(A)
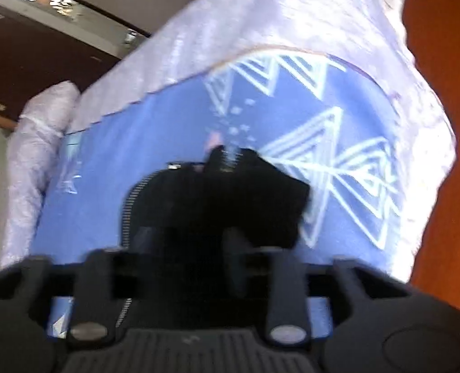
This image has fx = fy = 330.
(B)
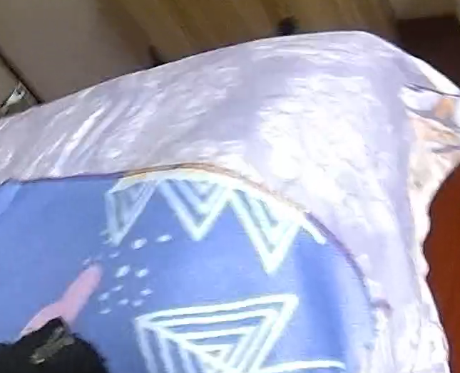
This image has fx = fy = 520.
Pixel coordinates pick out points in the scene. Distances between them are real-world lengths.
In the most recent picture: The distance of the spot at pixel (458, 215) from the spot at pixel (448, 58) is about 49 centimeters.
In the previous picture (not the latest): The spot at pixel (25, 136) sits 86 centimeters from the camera.
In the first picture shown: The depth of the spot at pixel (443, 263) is 59 centimeters.
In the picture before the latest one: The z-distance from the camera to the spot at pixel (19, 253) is 83 centimeters.
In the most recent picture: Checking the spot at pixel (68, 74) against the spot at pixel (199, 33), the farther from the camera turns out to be the spot at pixel (68, 74).
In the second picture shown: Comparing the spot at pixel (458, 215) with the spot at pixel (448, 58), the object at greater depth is the spot at pixel (448, 58).
